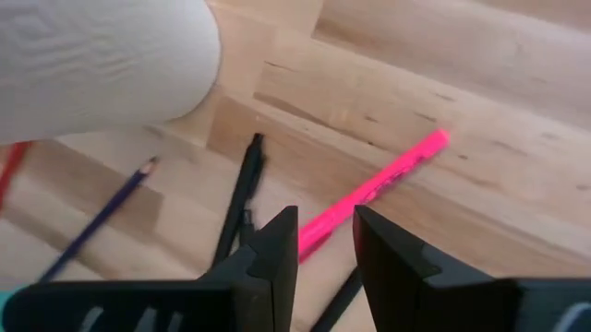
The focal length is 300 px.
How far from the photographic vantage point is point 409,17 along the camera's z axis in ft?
0.546

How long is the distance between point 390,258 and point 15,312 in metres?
0.068

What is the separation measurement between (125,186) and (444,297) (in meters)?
0.232

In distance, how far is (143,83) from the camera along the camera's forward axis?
0.136 m

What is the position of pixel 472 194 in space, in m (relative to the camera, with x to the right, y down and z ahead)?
(0.095, 0.015, 0.166)

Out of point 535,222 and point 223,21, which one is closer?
point 535,222

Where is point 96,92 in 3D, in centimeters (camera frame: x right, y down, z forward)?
(-7.9, -2.8, 11.4)

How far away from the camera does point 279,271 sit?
0.202 ft

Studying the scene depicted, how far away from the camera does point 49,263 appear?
250mm

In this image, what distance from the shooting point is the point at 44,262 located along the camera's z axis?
0.252 meters

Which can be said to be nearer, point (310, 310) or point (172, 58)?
point (172, 58)

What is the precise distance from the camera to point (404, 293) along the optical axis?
0.220 feet

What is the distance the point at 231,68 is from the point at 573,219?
213 mm

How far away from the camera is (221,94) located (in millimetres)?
199

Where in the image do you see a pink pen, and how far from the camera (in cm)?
(373, 190), 17.5 cm

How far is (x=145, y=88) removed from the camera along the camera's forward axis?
0.457 ft

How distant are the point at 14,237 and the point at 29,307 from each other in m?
0.316

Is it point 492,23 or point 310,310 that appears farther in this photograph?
point 310,310
